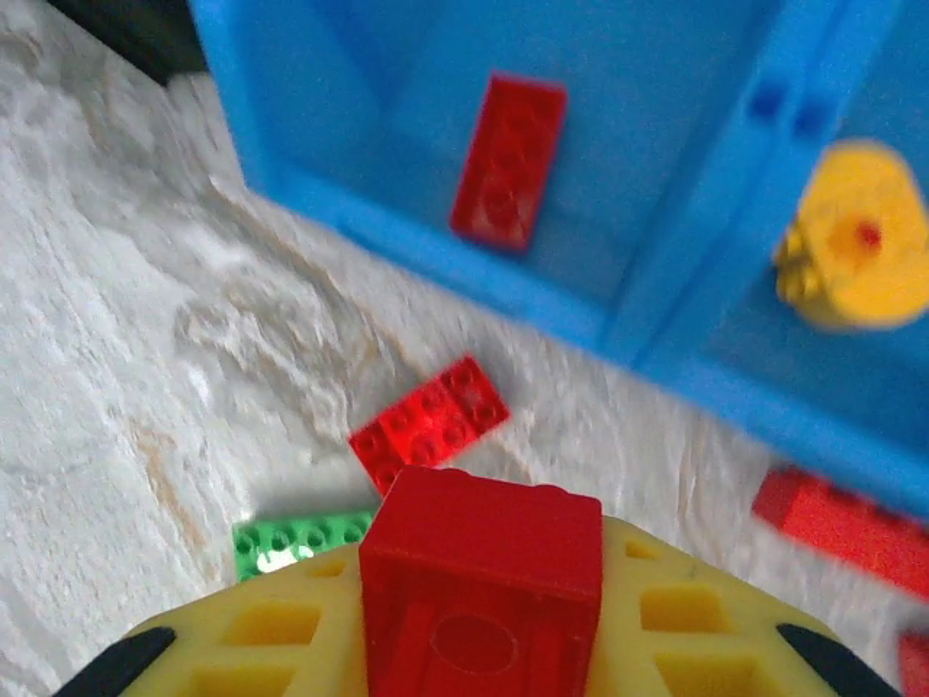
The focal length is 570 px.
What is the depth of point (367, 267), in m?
0.258
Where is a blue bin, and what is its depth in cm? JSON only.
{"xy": [711, 166], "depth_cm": 12.8}
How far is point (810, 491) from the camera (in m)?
0.197
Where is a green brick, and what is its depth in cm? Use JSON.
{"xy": [269, 545], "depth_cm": 23.6}
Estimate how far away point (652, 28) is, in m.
0.239
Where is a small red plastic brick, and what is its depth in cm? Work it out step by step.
Location: (514, 145)
Endpoints: (486, 242), (532, 82)
Span in pixels = sqrt((532 - 486)^2 + (242 - 82)^2) = 166 px
Real span: about 6.6 cm
Distance = focal length * real span / span in pixels = 570 * 6.6 / 166 = 22.7 cm
